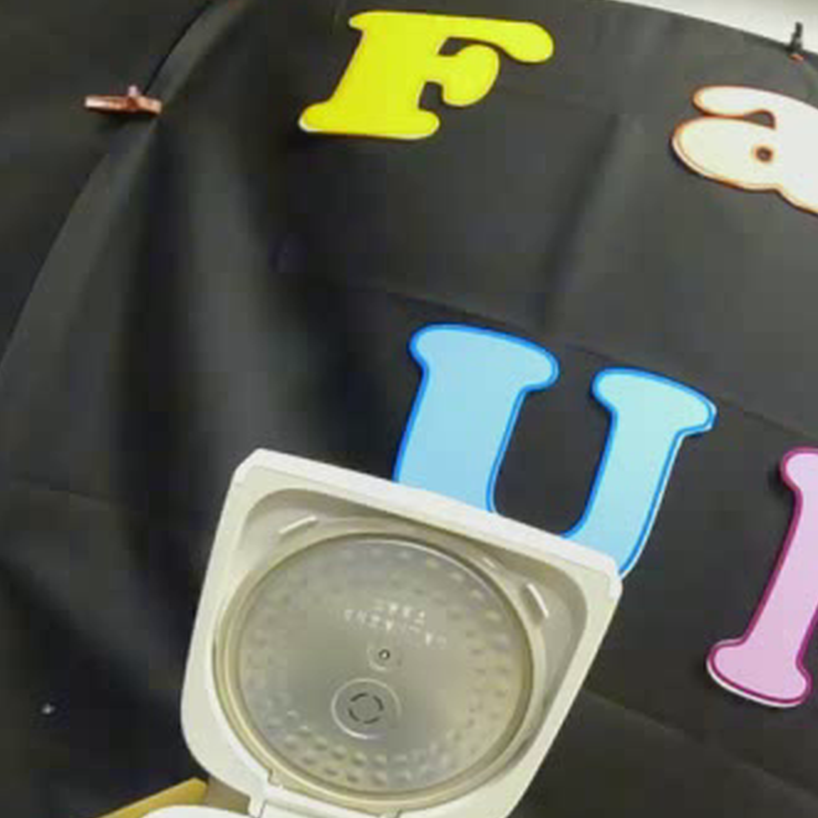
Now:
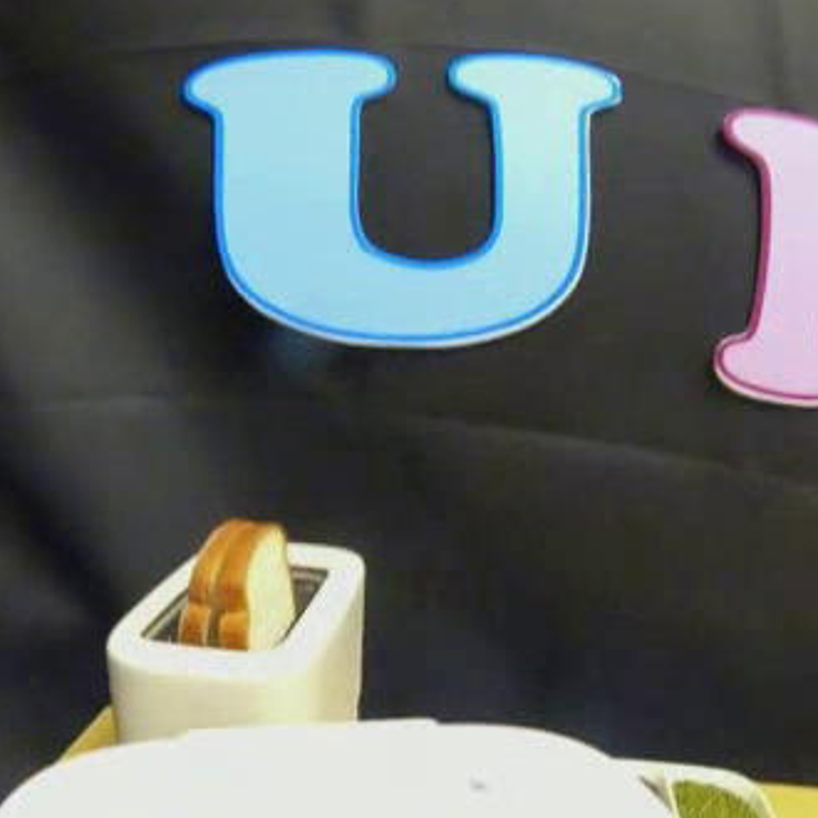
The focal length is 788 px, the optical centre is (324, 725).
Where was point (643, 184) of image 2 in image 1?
[703, 502]
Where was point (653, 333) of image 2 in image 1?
[670, 626]
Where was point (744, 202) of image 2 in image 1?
[776, 528]
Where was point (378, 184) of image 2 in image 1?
[514, 465]
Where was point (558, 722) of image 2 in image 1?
out of view
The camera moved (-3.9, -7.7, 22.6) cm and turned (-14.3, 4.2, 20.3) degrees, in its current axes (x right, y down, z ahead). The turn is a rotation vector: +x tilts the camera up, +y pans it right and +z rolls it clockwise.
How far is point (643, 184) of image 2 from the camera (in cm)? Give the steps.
Match in image 1: (703, 502)
Lens distortion: too large to triangulate
Depth by eye ≈ 40.4 cm
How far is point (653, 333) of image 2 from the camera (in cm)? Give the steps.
Match in image 1: (670, 626)
Lens distortion: too large to triangulate
Depth by eye ≈ 46.8 cm
